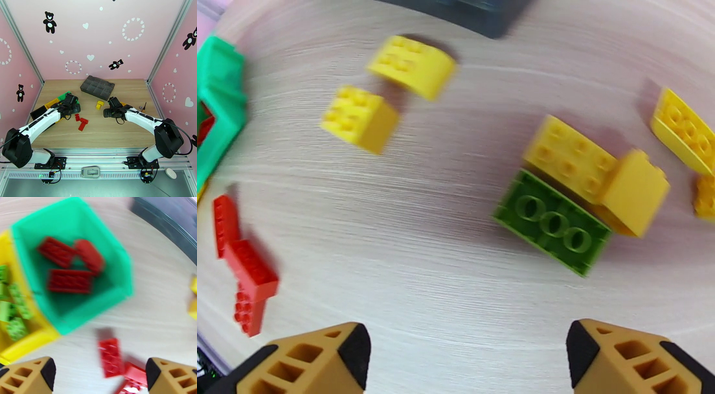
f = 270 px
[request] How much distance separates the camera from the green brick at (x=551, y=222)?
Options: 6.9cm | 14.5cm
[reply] 14.5cm
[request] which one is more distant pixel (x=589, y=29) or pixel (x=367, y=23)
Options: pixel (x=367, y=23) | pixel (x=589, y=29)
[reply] pixel (x=367, y=23)
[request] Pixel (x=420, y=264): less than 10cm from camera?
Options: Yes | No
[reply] No
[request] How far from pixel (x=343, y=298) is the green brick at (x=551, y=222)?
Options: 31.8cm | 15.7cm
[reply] 15.7cm
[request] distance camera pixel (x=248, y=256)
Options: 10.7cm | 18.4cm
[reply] 18.4cm
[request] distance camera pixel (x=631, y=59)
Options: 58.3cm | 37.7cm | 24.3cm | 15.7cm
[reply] 15.7cm
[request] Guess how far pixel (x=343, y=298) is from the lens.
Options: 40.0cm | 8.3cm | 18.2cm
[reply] 18.2cm
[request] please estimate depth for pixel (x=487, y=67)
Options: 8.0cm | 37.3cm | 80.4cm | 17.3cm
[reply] 17.3cm
